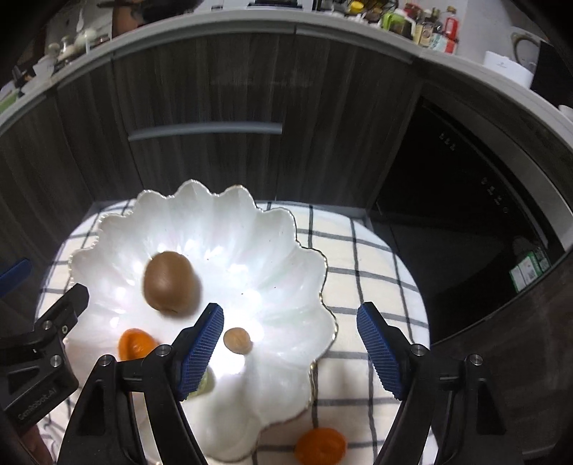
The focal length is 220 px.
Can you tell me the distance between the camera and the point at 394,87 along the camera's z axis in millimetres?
493

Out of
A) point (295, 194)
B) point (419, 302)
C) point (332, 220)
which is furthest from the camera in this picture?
point (295, 194)

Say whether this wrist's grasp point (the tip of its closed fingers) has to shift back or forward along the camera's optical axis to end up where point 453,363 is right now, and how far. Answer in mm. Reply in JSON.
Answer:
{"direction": "back", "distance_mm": 69}

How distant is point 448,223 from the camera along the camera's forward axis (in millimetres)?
438

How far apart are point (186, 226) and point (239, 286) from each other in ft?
0.332

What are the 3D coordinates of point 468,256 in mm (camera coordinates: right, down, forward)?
(390, 20, 364)

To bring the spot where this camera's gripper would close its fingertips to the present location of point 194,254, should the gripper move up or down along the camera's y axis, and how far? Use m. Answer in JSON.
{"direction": "up", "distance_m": 0.028}

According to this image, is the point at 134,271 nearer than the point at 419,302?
Yes

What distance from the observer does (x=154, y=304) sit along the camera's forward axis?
0.186m

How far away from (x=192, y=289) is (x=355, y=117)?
0.675 metres

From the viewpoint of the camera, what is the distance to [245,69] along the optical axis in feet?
1.541

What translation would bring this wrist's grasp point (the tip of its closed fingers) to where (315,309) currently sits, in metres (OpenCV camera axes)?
(0.021, 0.017, 0.053)

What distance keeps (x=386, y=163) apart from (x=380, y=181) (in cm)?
8.6

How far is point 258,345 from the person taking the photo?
0.657 feet

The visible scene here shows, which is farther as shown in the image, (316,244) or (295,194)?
(295,194)

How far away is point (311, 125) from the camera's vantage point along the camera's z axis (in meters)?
0.631

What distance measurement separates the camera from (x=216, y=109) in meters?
0.569

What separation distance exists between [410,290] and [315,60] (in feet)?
2.025

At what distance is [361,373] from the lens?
198mm

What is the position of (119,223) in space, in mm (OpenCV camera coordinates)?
(-208, -28, 210)

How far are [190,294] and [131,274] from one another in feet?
0.310

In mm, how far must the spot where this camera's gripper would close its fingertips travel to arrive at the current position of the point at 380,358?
63

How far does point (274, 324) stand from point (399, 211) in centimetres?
63.0

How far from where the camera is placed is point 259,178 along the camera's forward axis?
2.620 feet

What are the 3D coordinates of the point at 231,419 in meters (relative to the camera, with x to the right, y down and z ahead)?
(-0.050, 0.148, 0.142)

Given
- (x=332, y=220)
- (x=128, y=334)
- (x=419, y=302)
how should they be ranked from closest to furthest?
(x=128, y=334) → (x=419, y=302) → (x=332, y=220)

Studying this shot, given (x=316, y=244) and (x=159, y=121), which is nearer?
(x=316, y=244)
